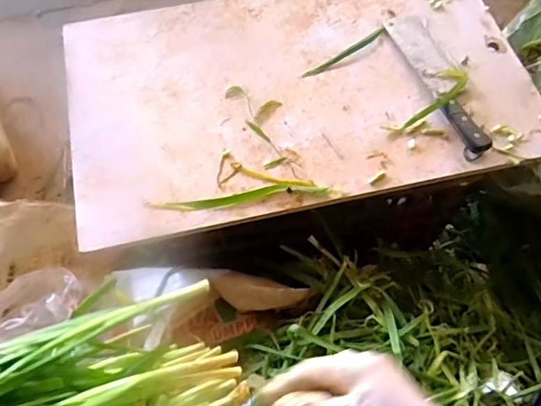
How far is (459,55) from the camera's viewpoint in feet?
2.715

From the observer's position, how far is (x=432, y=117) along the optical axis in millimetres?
755

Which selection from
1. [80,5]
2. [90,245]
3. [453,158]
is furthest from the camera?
[80,5]

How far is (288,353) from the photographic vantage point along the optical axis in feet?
2.217

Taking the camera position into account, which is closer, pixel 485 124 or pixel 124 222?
pixel 124 222

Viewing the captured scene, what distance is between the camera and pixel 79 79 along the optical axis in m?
0.787

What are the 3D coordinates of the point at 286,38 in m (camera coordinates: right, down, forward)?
(0.026, -0.262, 0.849)

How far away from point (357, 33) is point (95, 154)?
1.463 ft

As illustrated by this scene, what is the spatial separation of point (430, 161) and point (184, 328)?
42.3 centimetres

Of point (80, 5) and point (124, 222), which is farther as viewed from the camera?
point (80, 5)

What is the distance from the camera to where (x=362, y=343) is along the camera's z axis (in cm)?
67.6

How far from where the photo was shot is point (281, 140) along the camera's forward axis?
0.743m

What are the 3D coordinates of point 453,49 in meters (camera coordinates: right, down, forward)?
(0.287, -0.242, 0.836)

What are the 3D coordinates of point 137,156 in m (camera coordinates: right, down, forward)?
(-0.183, -0.064, 0.729)

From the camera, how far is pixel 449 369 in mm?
683

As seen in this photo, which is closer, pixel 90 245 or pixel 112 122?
pixel 90 245

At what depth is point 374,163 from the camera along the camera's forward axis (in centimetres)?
72.5

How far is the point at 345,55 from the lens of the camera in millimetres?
820

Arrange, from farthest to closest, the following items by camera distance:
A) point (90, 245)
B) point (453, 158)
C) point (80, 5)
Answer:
point (80, 5), point (453, 158), point (90, 245)

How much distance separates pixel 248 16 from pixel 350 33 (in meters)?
0.170

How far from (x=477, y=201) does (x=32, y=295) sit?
2.738 ft

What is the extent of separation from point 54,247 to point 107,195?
30.0cm

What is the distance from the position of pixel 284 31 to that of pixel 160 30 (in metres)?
0.197
